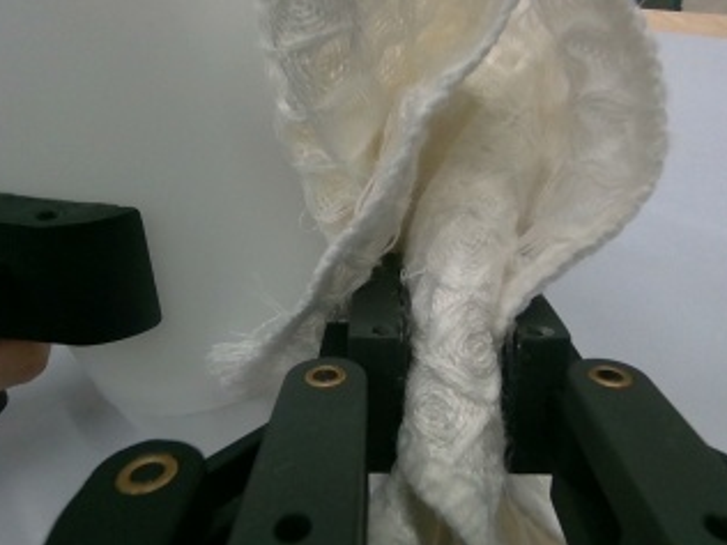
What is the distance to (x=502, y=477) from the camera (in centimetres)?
7.6

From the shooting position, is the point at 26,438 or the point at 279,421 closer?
the point at 279,421

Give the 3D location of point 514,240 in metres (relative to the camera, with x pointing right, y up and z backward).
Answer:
(0.026, 0.006, -0.085)

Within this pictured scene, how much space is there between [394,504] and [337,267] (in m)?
0.041

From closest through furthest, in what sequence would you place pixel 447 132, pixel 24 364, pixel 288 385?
pixel 288 385
pixel 447 132
pixel 24 364

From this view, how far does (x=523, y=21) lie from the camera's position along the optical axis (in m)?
0.085

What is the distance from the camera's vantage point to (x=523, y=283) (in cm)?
8.2

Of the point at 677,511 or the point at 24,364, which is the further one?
the point at 24,364

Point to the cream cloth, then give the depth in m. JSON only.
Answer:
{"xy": [486, 169], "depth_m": 0.088}

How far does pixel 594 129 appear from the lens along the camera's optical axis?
0.267ft

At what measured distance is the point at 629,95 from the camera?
78mm

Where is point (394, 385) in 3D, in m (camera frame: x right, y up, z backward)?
(0.005, -0.017, -0.077)

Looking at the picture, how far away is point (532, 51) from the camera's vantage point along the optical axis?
0.085 meters

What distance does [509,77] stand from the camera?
8.8 centimetres

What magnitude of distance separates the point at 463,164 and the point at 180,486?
6.6 centimetres

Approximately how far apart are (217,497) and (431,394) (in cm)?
3.2

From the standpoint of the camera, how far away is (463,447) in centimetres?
7.2
